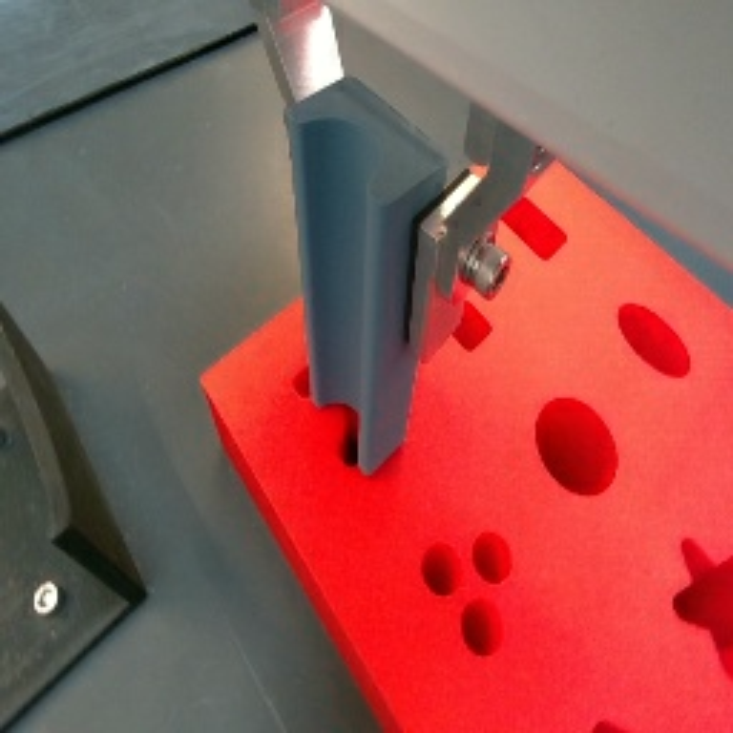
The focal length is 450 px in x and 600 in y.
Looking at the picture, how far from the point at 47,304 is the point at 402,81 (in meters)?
0.299

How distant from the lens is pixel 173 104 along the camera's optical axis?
0.354 m

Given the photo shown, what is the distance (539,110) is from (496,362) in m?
0.151

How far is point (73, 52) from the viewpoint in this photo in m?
0.337

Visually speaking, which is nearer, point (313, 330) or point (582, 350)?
point (313, 330)

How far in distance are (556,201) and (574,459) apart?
0.113 meters

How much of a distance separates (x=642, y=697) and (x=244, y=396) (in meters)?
0.170

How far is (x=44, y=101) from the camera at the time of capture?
1.085 ft

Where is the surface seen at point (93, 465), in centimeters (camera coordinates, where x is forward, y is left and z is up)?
(22.8, 13.6, -3.8)

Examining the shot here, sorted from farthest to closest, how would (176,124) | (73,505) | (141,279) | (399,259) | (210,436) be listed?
1. (176,124)
2. (141,279)
3. (210,436)
4. (73,505)
5. (399,259)

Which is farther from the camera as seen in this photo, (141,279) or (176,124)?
(176,124)

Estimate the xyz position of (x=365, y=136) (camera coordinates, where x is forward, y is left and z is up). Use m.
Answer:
(0.113, -0.002, 0.044)

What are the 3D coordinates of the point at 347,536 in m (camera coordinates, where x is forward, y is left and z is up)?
(0.170, 0.004, -0.049)

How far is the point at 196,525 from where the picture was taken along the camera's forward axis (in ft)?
0.715

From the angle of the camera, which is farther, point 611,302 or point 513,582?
point 611,302

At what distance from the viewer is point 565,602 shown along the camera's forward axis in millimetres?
164

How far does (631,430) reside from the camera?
19.6cm

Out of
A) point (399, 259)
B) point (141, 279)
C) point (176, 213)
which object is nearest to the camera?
point (399, 259)

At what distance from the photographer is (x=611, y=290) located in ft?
0.755

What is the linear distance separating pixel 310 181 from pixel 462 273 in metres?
0.045

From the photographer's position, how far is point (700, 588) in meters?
0.175

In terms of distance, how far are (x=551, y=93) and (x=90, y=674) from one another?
22.9 cm

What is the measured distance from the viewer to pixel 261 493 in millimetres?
185
